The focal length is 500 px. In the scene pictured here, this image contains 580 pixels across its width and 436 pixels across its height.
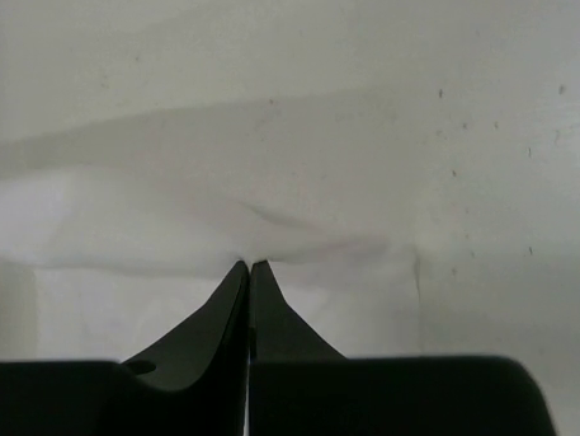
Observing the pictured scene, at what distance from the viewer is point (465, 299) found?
0.242 metres

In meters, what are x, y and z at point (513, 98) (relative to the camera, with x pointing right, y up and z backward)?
(0.101, 0.054, -0.229)

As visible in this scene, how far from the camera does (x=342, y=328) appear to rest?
0.913 ft

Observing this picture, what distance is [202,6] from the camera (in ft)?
1.096

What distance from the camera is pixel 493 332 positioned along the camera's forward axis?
235 mm

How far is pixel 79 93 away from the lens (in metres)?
0.412

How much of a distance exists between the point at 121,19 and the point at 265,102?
164mm

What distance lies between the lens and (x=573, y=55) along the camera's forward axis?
216 millimetres

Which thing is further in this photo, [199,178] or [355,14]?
[199,178]

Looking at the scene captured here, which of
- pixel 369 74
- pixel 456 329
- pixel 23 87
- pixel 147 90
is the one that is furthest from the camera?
pixel 23 87

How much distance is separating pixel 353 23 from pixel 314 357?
0.773 ft

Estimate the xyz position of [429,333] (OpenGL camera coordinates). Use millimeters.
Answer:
(69, -57, -252)

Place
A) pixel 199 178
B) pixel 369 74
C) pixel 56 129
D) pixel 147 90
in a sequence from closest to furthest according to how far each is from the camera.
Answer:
1. pixel 369 74
2. pixel 199 178
3. pixel 147 90
4. pixel 56 129

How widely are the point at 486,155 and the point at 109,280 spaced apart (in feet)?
0.959

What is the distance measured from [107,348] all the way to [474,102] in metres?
0.321

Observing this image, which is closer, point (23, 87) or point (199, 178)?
point (199, 178)

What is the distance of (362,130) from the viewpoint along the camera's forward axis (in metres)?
0.270

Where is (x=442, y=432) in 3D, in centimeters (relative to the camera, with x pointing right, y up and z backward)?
(0.9, -1.3, -3.1)

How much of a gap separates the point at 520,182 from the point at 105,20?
1.094 ft

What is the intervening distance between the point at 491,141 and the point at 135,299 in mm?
271

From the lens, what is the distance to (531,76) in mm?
225

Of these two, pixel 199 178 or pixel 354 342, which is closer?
pixel 354 342

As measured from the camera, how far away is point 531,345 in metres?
0.227
